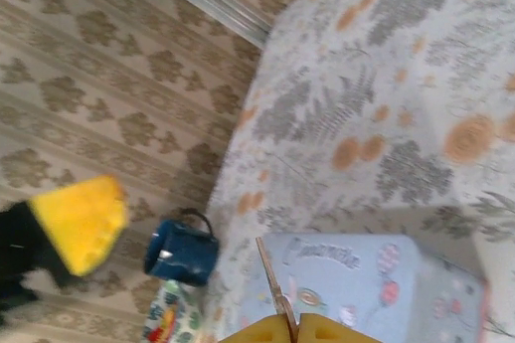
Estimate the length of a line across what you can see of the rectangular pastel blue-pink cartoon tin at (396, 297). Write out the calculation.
Physical span ~ 17.7 cm
Edges: (265, 235), (479, 337)
Span in pixels = sqrt((479 - 265)**2 + (337 - 235)**2) = 237 px
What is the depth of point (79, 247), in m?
0.23
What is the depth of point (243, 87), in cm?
86.1
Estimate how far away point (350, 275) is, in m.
0.24
